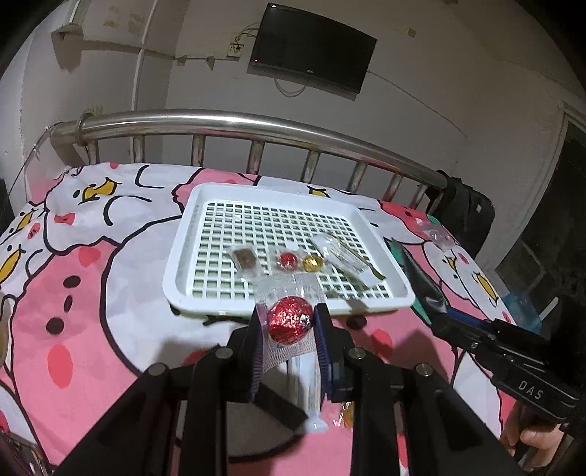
**Question:** Would you say the red foil candy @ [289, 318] is wider than 4 centimeters?
(A) No (B) Yes
**Answer:** A

**Question:** Image-space vertical direction of the white slotted tray @ [222, 217] relative to the red foil candy: up or down?
(A) down (B) up
**Answer:** B

**Question:** in the photo, does the dark bag @ [467, 212] have to go down or up to get to the red foil candy?
(A) up (B) down
**Answer:** B

